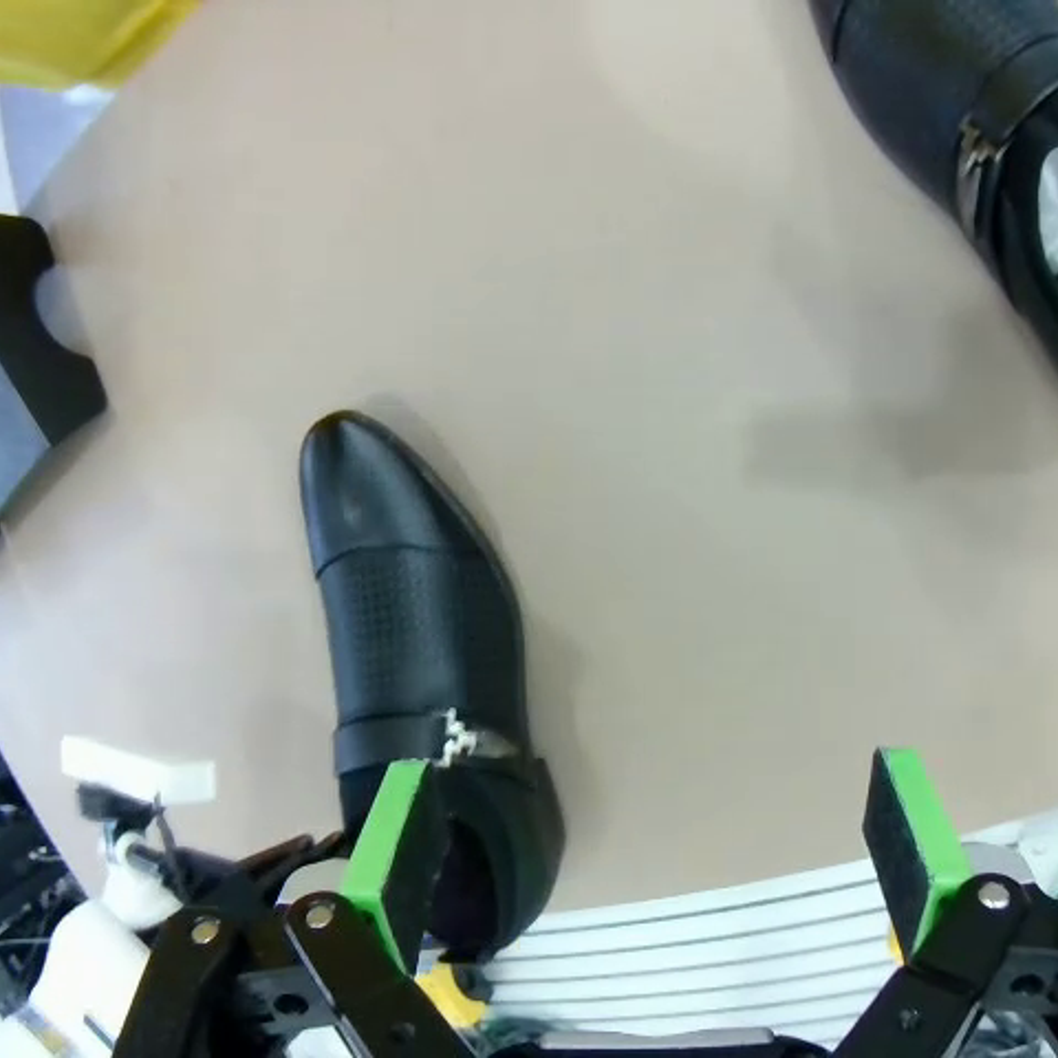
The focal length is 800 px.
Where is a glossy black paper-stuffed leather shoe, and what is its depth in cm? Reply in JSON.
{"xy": [415, 589], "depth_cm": 35.2}
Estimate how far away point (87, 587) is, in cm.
50.4
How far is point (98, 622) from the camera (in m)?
0.511
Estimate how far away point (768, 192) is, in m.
0.306
